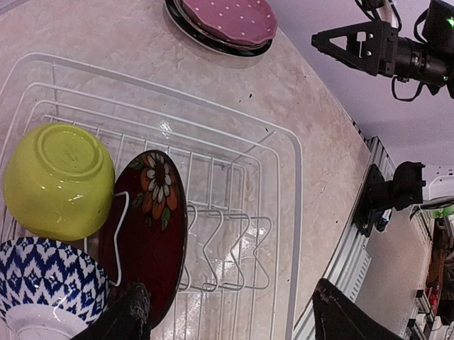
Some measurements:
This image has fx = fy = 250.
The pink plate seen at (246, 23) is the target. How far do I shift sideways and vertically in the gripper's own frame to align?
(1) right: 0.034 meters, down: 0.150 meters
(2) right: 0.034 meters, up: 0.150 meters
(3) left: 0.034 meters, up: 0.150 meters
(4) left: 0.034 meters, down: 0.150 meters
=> (2) right: 0.034 meters, up: 0.150 meters
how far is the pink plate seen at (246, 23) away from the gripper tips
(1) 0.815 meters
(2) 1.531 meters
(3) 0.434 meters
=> (3) 0.434 meters
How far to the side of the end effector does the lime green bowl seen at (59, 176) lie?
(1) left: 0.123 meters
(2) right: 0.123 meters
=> (1) left: 0.123 meters
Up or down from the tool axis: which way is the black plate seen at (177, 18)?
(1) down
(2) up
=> (2) up
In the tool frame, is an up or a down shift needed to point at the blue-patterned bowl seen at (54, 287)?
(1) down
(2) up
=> (1) down
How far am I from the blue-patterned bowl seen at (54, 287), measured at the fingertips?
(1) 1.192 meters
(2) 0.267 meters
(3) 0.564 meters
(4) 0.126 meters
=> (4) 0.126 meters
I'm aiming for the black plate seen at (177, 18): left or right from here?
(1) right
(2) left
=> (2) left
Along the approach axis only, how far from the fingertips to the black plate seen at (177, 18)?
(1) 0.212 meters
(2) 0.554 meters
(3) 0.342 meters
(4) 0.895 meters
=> (3) 0.342 meters
